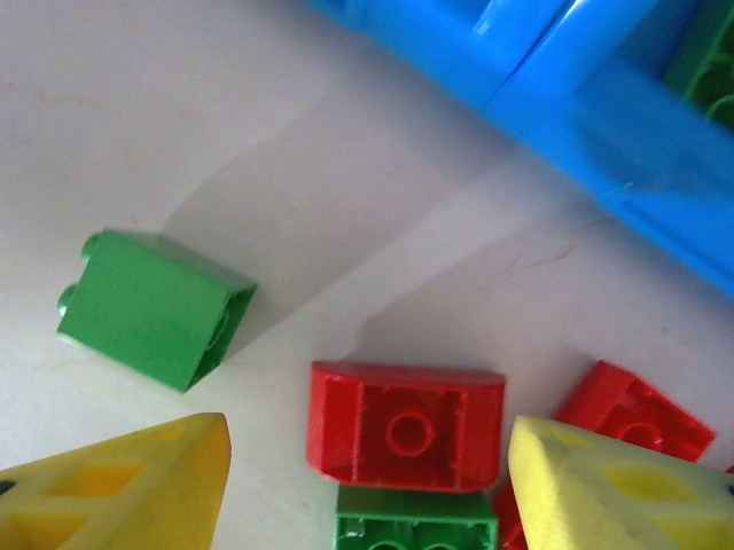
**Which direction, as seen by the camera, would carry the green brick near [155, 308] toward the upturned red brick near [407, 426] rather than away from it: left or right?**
right

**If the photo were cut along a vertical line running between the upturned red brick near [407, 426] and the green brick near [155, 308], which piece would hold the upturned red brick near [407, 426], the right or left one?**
right

